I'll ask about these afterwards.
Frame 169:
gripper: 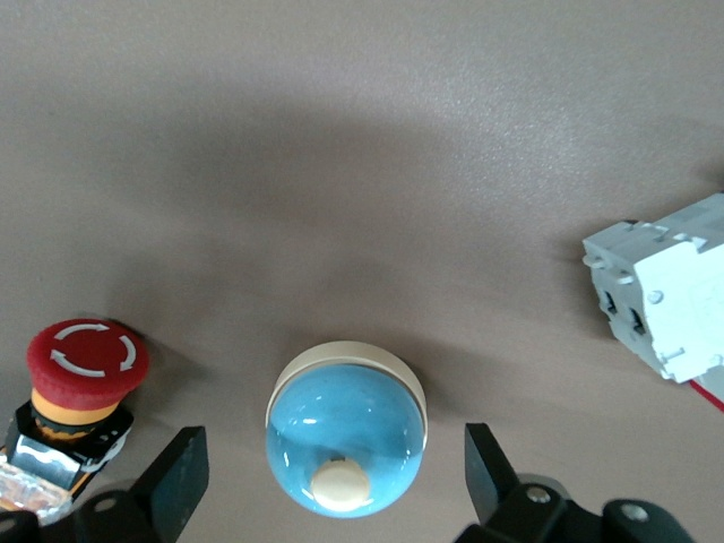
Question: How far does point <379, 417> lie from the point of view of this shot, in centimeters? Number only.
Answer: 14.5

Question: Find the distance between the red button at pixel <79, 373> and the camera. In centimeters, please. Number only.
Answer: 14.6

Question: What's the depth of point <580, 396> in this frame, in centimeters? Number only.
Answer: 17.3

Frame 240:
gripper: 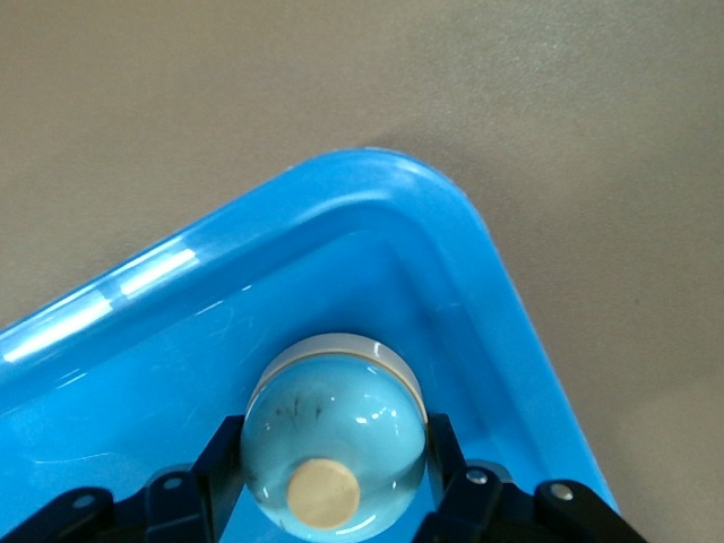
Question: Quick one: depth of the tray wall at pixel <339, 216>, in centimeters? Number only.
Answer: 12.4

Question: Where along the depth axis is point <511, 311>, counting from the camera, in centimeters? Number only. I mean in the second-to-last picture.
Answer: 16.4

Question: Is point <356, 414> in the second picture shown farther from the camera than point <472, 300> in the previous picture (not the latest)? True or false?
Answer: False.

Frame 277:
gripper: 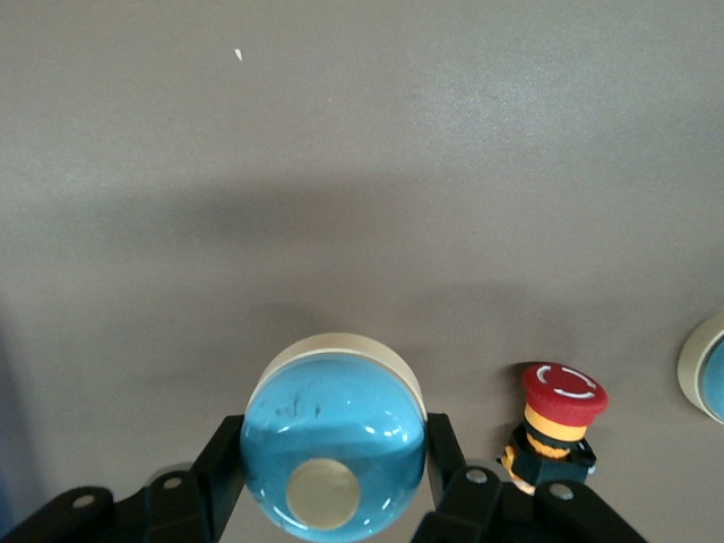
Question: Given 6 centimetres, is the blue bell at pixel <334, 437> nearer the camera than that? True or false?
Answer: False.

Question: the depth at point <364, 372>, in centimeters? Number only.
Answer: 13.2

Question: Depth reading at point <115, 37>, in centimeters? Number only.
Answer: 19.9

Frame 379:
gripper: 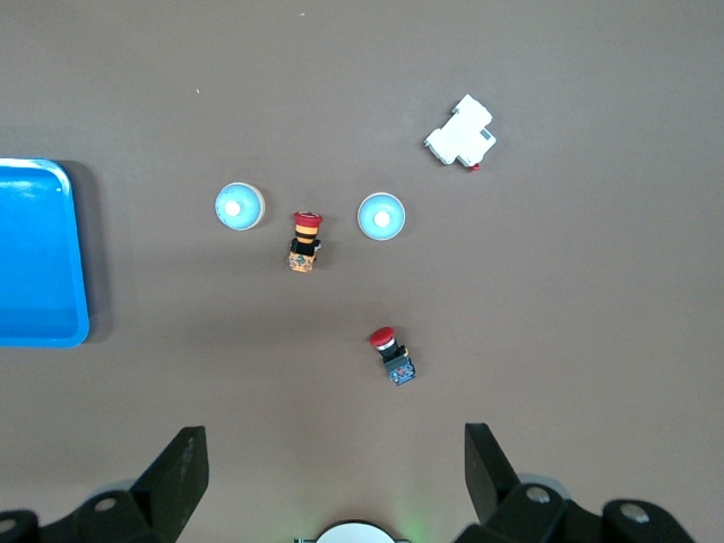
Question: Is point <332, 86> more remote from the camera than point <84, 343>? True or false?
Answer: False.

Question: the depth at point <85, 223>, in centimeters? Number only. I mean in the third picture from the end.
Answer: 15.2

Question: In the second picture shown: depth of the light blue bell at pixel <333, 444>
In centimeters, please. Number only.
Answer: 12.0

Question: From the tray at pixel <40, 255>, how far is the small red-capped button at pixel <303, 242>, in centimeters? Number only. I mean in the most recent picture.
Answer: 38.8

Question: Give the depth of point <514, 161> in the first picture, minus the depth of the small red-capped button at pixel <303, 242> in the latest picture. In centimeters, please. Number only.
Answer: -43.7

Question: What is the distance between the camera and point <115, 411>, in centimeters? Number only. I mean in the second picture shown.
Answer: 16.3

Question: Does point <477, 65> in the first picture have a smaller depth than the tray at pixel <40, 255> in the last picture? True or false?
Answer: True.

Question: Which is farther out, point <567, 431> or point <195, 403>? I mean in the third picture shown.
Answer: point <195, 403>

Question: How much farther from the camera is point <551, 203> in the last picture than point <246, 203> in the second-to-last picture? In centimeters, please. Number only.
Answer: 37.4

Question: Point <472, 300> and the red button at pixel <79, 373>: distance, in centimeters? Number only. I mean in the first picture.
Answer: 13.9

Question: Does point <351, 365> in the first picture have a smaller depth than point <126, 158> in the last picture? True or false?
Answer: True.

